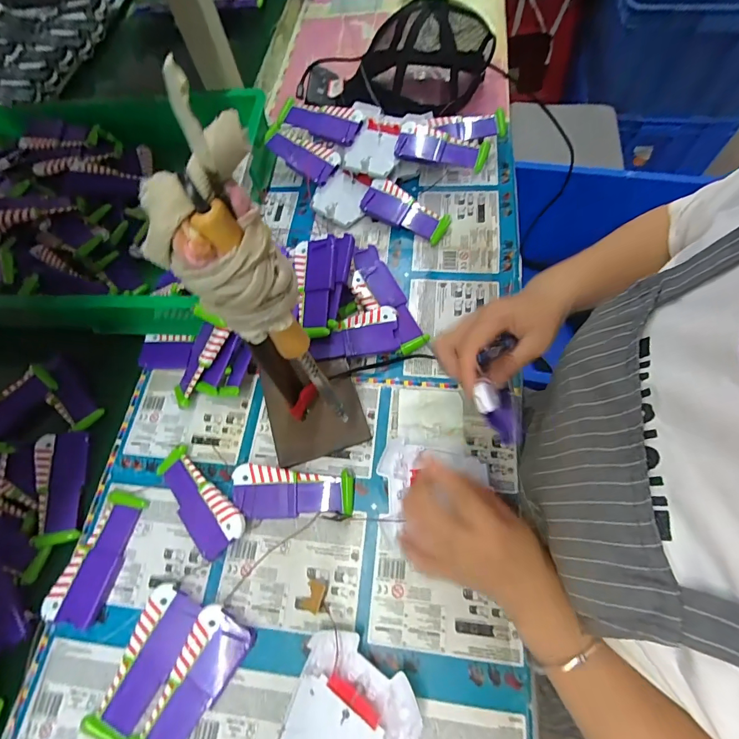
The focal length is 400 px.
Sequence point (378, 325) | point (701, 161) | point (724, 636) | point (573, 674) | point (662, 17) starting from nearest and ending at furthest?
point (724, 636), point (573, 674), point (378, 325), point (662, 17), point (701, 161)

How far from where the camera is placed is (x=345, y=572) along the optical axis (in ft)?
1.25

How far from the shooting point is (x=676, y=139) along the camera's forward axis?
1242 millimetres

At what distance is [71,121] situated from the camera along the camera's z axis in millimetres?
591

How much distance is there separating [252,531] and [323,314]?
0.775ft

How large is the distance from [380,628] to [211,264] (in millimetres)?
340

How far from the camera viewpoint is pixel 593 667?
279 millimetres

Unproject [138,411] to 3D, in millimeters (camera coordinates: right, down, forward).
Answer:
(-267, 49, 466)

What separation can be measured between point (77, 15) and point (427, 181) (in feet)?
2.65

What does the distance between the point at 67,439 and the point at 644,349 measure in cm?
56.2

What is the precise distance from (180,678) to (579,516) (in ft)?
1.15

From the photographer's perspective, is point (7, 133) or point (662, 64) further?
point (662, 64)

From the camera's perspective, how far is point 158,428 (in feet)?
1.49

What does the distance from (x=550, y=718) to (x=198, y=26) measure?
35.30 inches

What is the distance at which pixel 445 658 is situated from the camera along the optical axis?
0.35 metres

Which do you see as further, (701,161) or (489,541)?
(701,161)

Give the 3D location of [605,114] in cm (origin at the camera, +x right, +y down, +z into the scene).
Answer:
(58.8, -63.7, 100.1)

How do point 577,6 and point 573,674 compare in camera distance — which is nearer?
point 573,674

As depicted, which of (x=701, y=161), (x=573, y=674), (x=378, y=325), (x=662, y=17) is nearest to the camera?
(x=573, y=674)

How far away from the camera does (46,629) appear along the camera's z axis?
0.38 m

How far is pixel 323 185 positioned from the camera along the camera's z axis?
1.815 feet

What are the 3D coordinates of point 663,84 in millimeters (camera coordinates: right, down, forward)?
(806, -780, 1100)

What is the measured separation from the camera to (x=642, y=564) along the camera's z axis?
216mm
